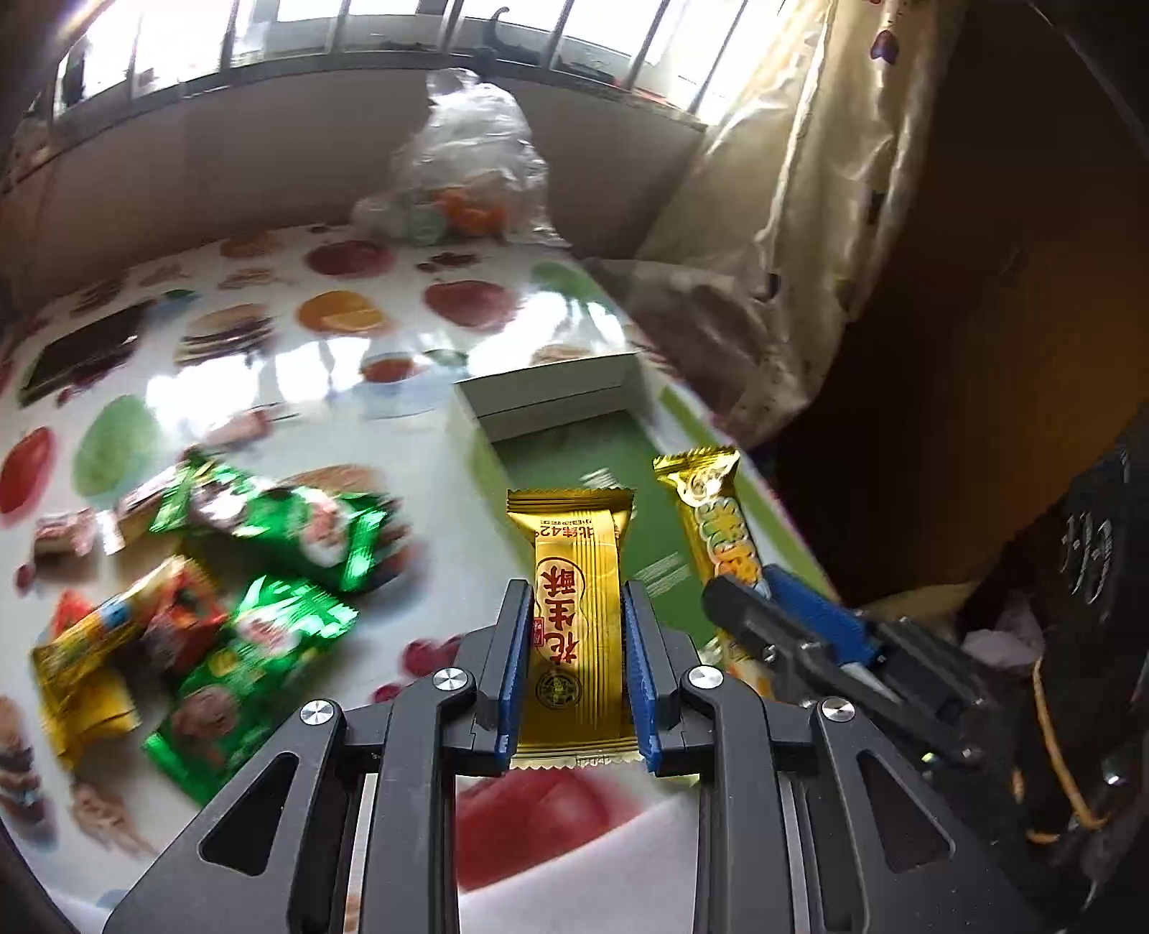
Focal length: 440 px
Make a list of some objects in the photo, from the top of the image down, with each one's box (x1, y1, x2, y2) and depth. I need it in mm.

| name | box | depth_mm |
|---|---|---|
| clear plastic bag | [352, 68, 566, 246] | 351 |
| pink wrapped candy | [203, 404, 295, 448] | 226 |
| yellow snack packet | [653, 447, 773, 698] | 160 |
| green snack packet | [150, 448, 394, 593] | 193 |
| yellow snack packet | [507, 489, 638, 767] | 96 |

